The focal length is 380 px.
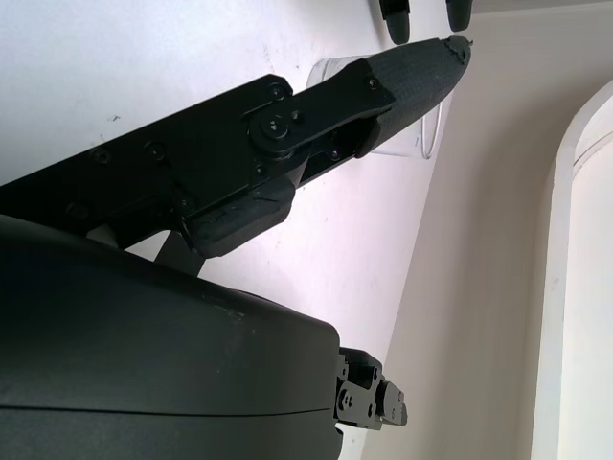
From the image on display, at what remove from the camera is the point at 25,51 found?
0.360 feet

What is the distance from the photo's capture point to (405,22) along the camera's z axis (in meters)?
0.361

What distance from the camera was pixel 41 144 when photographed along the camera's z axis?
11.7 cm

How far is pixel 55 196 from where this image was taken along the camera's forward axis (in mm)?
65

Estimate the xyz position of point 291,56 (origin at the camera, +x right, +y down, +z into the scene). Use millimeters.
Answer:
(-14, -109, 233)

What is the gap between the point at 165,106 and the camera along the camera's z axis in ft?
0.509

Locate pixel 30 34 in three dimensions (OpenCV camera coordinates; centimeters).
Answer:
(-8.4, -5.8, 11.0)

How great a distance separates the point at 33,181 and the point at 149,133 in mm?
21

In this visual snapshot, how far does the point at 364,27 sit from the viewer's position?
0.341 metres

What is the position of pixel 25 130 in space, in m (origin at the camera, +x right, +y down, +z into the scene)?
(-0.088, -0.030, 0.113)

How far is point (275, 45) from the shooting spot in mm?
216

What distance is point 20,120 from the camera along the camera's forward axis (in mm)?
111

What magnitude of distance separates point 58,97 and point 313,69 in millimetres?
176

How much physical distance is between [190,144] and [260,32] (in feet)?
0.508

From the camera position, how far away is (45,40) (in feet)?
0.373
